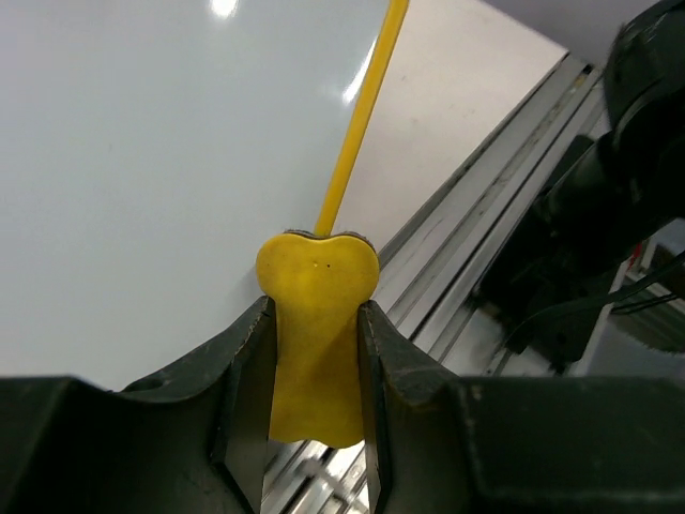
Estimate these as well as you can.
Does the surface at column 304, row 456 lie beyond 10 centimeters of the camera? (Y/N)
Y.
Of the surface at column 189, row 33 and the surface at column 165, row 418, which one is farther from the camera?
The surface at column 189, row 33 is more distant.
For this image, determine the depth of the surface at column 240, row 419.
It's roughly 9.3 centimeters from the lens.
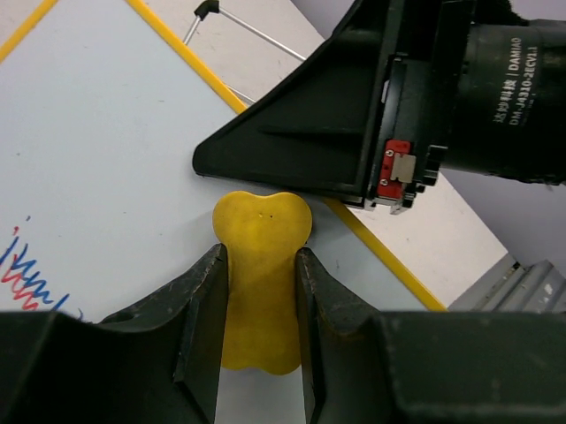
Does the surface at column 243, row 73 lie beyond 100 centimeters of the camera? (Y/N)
N.
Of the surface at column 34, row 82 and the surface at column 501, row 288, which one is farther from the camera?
The surface at column 501, row 288 is more distant.
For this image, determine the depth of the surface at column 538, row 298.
It's roughly 47.1 centimeters from the lens.
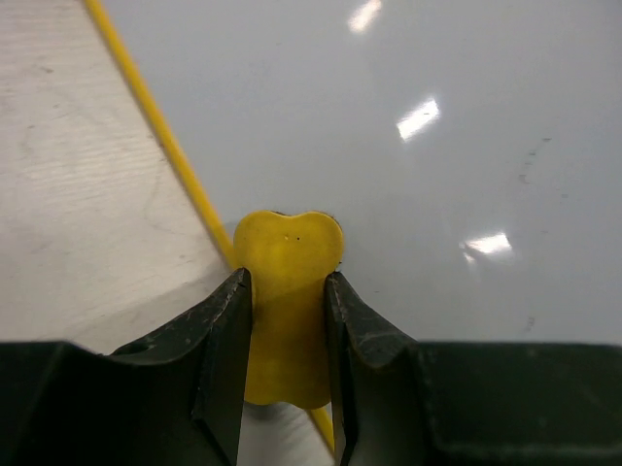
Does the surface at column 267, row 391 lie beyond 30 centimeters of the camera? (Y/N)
N.
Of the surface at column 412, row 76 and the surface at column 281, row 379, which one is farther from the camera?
The surface at column 412, row 76 is more distant.
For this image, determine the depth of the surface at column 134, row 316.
It's roughly 14.5 centimeters from the lens.
